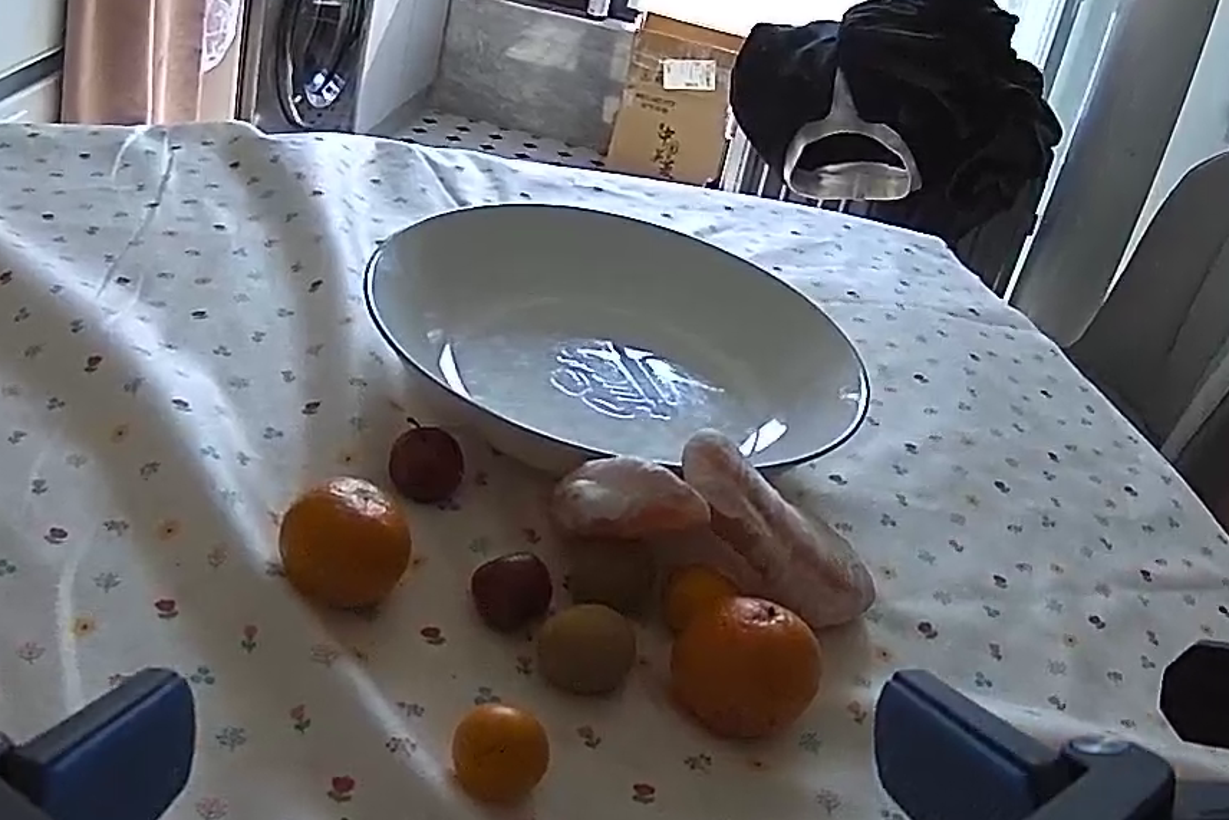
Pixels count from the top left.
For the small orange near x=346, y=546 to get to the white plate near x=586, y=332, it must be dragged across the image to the right.
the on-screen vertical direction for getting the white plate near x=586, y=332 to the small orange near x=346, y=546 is down
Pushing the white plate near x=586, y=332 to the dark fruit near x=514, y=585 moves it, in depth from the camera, closer
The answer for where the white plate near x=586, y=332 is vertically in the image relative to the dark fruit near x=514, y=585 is up.
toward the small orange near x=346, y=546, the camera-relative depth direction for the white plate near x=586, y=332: closer
